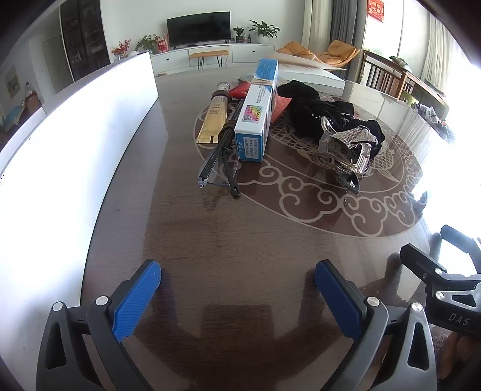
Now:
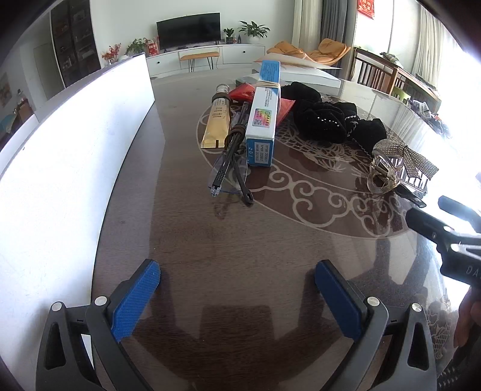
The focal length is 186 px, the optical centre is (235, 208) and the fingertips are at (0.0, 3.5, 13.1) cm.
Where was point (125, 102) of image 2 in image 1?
[127, 98]
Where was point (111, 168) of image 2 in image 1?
[111, 160]
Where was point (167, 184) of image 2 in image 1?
[162, 175]
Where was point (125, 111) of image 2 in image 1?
[127, 107]
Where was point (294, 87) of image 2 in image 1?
[292, 85]
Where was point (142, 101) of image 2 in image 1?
[144, 97]
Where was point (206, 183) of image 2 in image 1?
[197, 175]
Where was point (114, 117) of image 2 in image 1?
[116, 112]
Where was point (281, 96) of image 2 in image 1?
[277, 94]
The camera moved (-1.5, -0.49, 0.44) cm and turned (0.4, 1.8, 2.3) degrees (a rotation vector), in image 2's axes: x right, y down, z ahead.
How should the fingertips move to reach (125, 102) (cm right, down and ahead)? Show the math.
Match in image 1: (127, 98)
Lens distortion: too large to triangulate
Depth ≈ 16.7 cm
Right of the camera ≈ -13.4 cm
Down from the camera ≈ -12.9 cm
Offset = (right, down, depth) - fingertips = (-13.4, -12.9, 16.7) - (0.0, 3.5, 13.1) = (-13.4, -16.4, 3.6) cm
Between the fingers? no
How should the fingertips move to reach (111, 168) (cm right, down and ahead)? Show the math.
Match in image 1: (111, 160)
Lens distortion: too large to triangulate
Depth ≈ 15.2 cm
Right of the camera ≈ -12.4 cm
Down from the camera ≈ -4.0 cm
Offset = (right, down, depth) - fingertips = (-12.4, -4.0, 15.2) - (0.0, 3.5, 13.1) = (-12.4, -7.5, 2.1) cm
Between the fingers? no
